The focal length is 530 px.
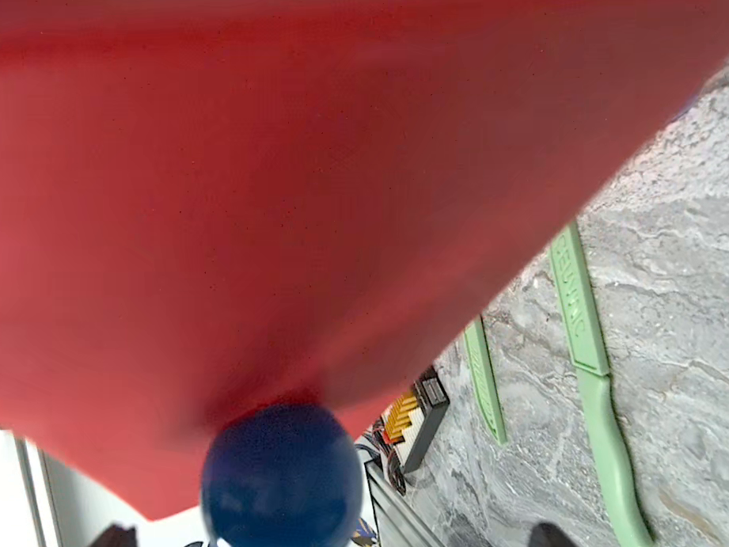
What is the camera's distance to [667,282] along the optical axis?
0.235m

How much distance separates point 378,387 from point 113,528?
5.7cm

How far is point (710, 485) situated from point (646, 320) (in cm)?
6.8

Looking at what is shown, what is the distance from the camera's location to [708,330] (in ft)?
0.731

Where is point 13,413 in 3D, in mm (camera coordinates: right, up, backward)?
(-55, -20, -80)

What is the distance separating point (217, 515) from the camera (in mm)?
91

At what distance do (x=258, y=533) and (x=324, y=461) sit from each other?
0.050 feet

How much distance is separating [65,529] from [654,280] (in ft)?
2.077

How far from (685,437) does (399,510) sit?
444mm

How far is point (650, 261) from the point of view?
241 millimetres

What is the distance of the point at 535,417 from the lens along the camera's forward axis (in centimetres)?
34.6

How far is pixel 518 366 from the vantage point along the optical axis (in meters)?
0.351

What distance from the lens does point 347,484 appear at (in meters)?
0.096

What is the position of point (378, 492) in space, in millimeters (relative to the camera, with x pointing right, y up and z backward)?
(15, -259, -689)

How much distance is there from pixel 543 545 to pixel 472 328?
29.0 centimetres

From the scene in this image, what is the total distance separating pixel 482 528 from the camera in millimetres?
445

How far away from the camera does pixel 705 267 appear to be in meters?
0.218

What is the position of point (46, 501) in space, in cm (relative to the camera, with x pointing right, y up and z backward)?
(-34.3, -22.7, -55.7)
